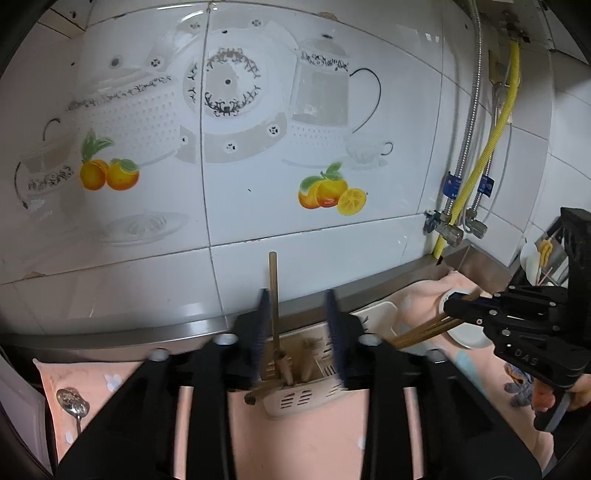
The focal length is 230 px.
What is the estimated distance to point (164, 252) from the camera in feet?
0.684

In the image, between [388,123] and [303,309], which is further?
[303,309]

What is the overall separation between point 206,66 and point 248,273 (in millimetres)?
227

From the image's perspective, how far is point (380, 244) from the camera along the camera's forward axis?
0.351m

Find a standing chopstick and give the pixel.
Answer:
(273,295)

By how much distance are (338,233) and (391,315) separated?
138 millimetres

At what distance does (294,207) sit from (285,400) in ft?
0.723

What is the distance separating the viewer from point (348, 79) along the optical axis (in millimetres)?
194

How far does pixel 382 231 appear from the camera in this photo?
0.336m

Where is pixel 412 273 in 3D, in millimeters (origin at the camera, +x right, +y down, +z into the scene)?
(226, 69, 407)

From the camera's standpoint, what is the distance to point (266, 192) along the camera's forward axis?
22.6cm

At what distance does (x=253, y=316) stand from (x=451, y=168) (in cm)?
42.5

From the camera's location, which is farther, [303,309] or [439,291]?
[439,291]

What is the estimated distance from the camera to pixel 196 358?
0.069m

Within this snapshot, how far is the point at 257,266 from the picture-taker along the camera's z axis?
10.58 inches

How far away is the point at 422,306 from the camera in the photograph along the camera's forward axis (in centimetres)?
44.4

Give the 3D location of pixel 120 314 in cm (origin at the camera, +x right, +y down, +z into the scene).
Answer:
(-22.6, 9.7, 21.4)

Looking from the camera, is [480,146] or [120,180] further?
[480,146]
